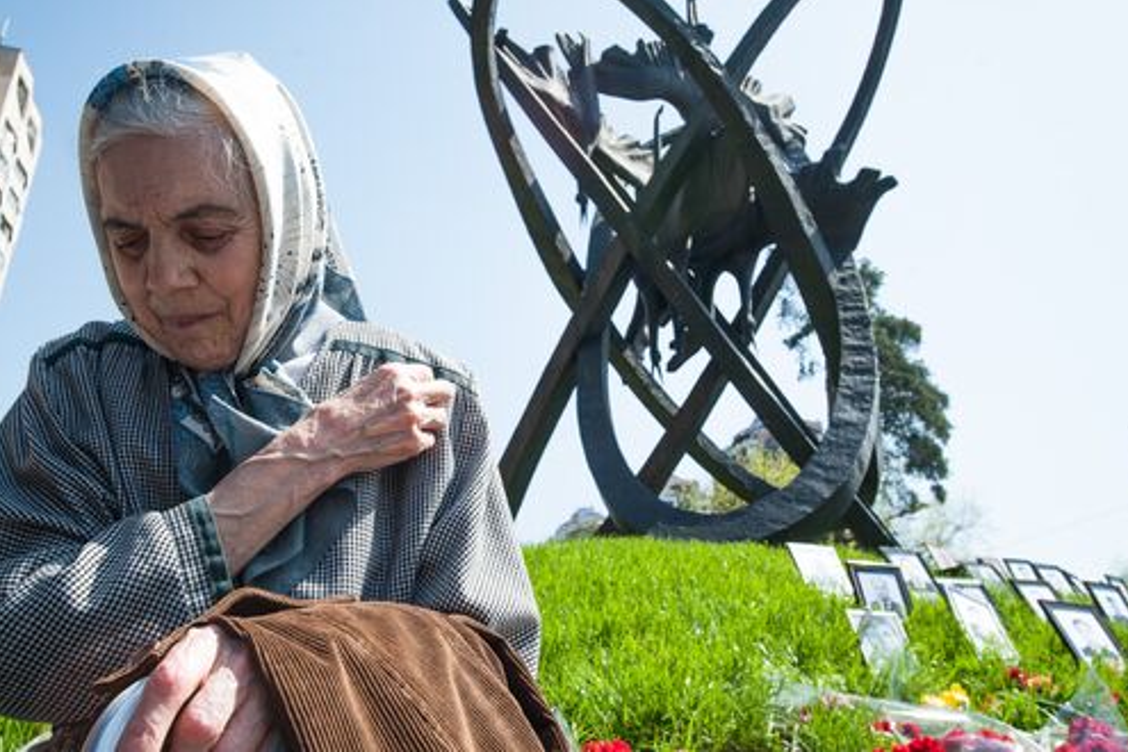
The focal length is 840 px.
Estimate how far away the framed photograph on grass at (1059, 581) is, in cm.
642.2
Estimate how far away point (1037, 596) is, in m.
4.11
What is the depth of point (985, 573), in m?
6.30
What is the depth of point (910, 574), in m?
4.66
